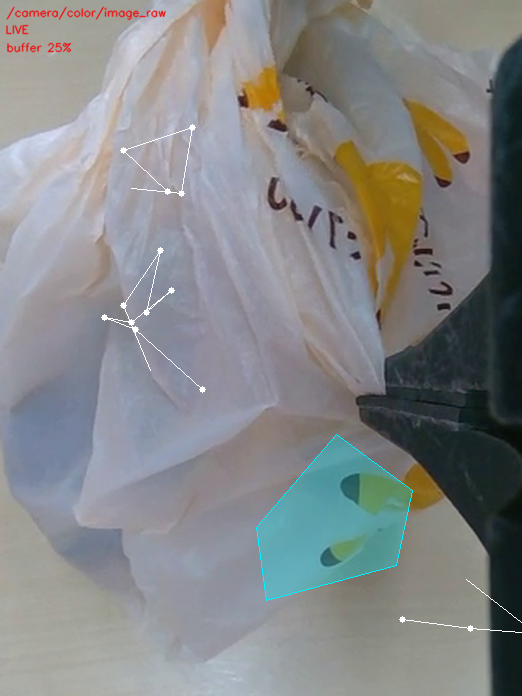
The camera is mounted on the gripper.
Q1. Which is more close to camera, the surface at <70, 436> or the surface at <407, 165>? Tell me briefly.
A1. The surface at <407, 165> is the nearer one.

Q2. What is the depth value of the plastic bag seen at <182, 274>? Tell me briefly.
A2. Maybe 16.4 centimeters.

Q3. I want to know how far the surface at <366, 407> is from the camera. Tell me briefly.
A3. I'd estimate 13.5 centimeters.

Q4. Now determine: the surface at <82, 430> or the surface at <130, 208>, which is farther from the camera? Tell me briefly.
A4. I'd go with the surface at <82, 430>.

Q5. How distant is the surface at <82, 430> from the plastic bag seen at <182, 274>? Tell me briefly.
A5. Looks like 12.3 centimeters.

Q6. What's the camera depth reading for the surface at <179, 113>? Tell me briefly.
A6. Depth: 17.5 centimeters.

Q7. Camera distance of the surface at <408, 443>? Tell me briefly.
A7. The surface at <408, 443> sits about 10.9 centimeters away.

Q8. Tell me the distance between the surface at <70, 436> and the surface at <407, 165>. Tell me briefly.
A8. Looks like 17.2 centimeters.

